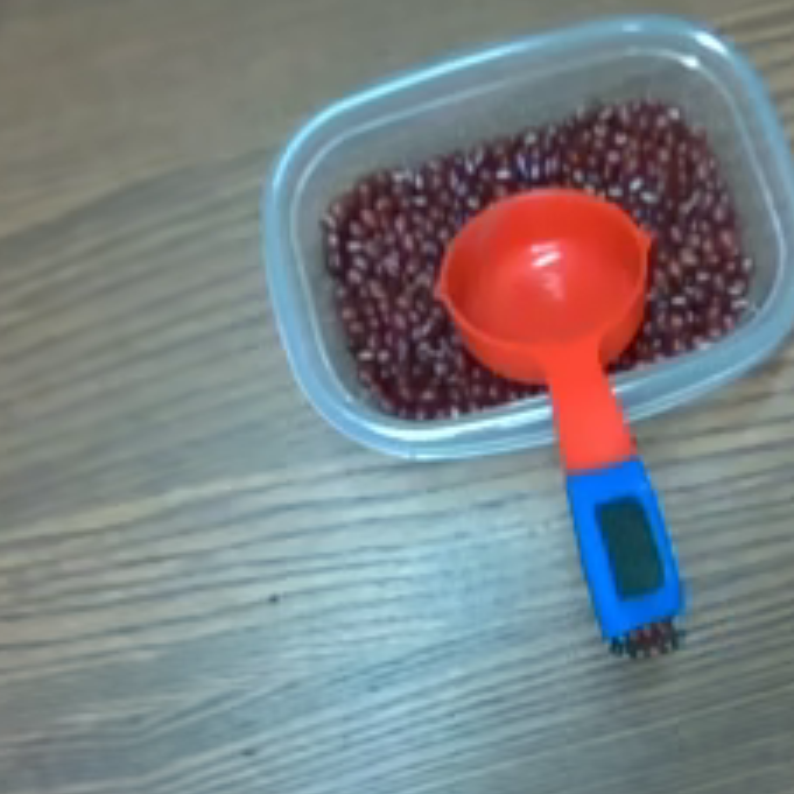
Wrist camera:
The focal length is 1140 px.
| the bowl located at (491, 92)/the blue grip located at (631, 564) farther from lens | bowl |
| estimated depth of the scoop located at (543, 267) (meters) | 0.37 |
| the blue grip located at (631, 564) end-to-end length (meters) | 0.04 |
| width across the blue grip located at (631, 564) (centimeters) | 2 |
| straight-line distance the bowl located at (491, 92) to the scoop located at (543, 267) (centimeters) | 6 |
